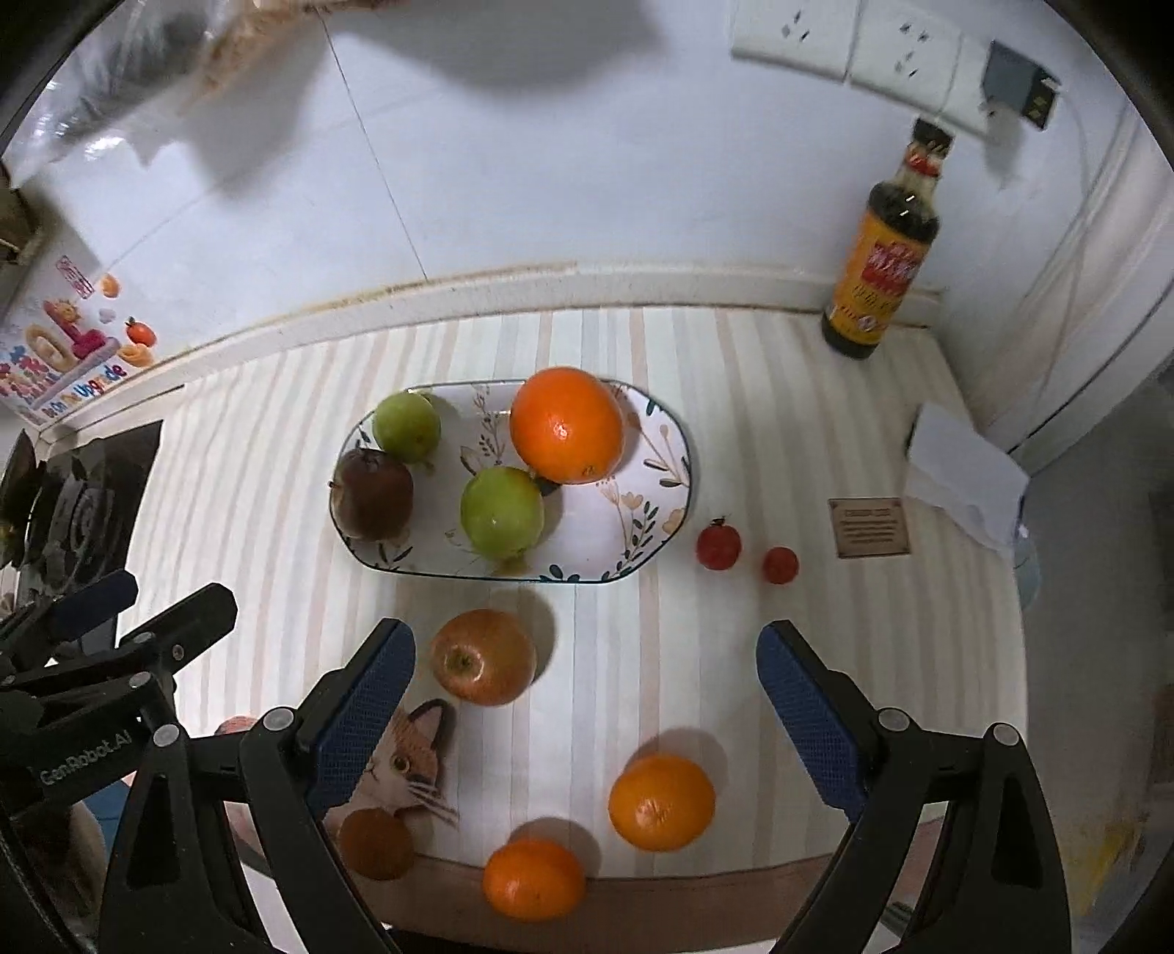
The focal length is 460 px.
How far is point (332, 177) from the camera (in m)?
0.255
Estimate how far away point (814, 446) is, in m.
0.334
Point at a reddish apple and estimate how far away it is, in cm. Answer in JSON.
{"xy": [483, 657], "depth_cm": 23.6}
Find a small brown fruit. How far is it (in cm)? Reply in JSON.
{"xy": [375, 845], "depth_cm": 20.5}
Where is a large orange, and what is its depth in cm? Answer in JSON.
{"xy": [567, 426], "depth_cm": 27.2}
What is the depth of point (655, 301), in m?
0.398
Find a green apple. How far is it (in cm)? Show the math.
Pixel: (503, 513)
Edge pixels: (502, 465), (502, 563)
Span in the image = 563 - 465 = 98 px
Physical span ~ 6.1 cm
Distance = focal length * physical span / span in the image = 460 * 6.1 / 98 = 28.6 cm
